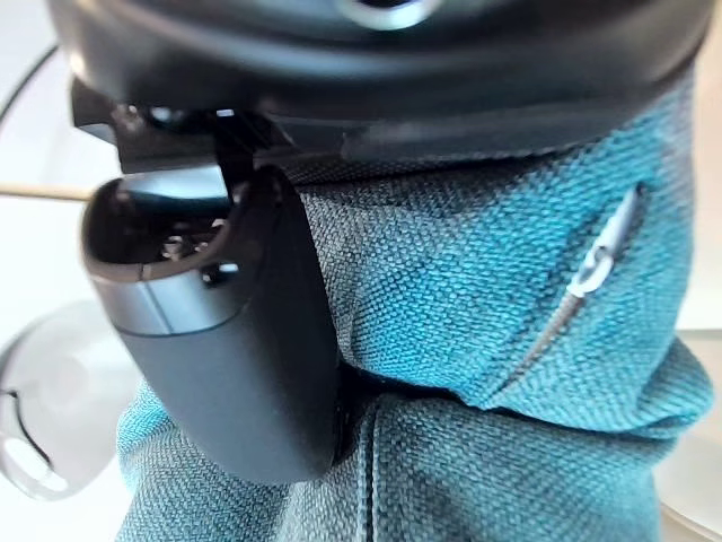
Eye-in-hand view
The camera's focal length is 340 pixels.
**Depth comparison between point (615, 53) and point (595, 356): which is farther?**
My answer is point (595, 356).

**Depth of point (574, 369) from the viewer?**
The camera is 7.1 cm from point (574, 369).

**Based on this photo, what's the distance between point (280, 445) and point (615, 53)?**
Just about 8.6 cm.

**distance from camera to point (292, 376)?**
Around 6.6 cm.

